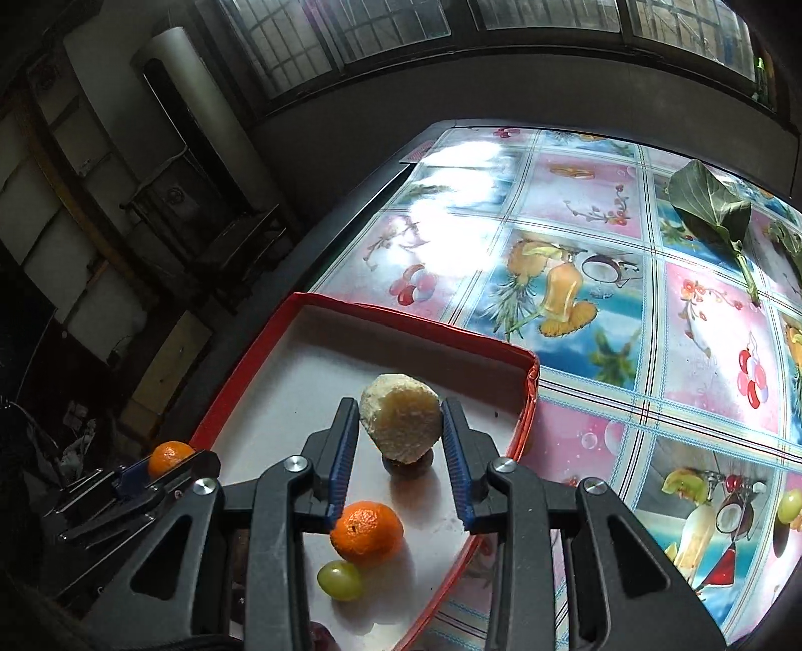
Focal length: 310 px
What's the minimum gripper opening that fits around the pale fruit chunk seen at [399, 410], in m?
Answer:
I'd estimate 0.033m.
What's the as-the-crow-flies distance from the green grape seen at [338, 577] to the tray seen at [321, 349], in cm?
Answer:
Estimated: 16.2cm.
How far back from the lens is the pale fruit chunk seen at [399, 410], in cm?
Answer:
Around 10.5cm.
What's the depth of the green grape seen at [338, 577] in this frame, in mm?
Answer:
It's roughly 114mm from the lens.
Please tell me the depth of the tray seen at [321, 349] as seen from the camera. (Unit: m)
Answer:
It's 0.231m away.
